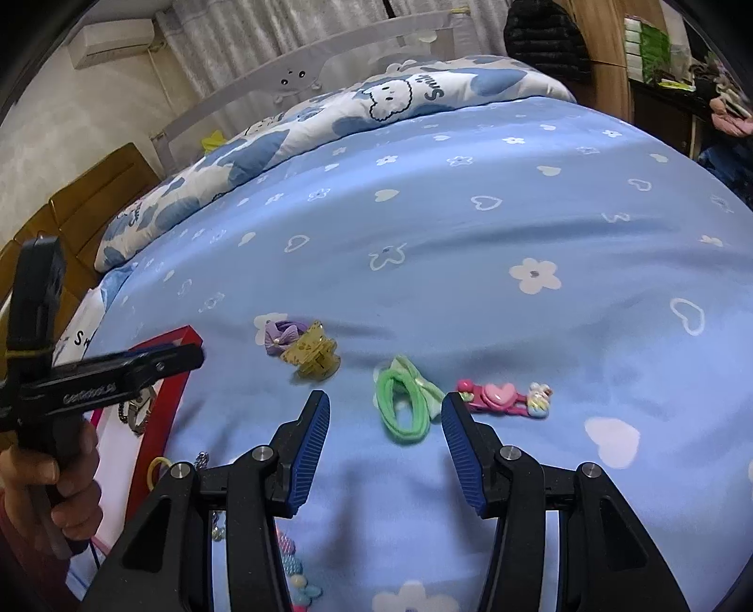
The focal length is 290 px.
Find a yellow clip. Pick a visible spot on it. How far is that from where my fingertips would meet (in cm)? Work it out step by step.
Where the fingertips would meet: at (383, 403), depth ≈ 12.9 cm
Yellow clip: at (315, 358), depth ≈ 20.5 cm
Ahead = object depth - fingertip depth = 20.5 - 12.9 = 7.6 cm
Right of the fingertips ≈ -4.9 cm
Down from the fingertips ≈ -1.1 cm
Distance = √(ahead² + right² + down²) = √(7.6² + (-4.9)² + (-1.1)²) = 9.1 cm
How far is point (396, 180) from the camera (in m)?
0.40
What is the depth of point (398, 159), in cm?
46.3
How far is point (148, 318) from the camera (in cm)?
40.7
